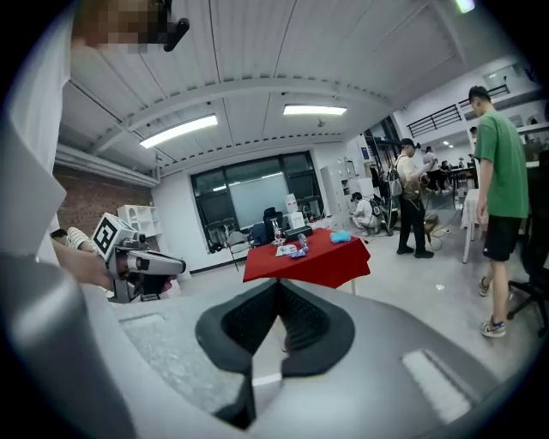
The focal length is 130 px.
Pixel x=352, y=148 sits 3895 mm from the camera.
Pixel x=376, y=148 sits 4157 mm from the camera.
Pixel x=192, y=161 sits 2931 mm from the camera.
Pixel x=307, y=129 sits 3044 mm from the camera.
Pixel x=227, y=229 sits 3520 mm from the camera.
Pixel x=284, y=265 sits 768 mm from the camera.
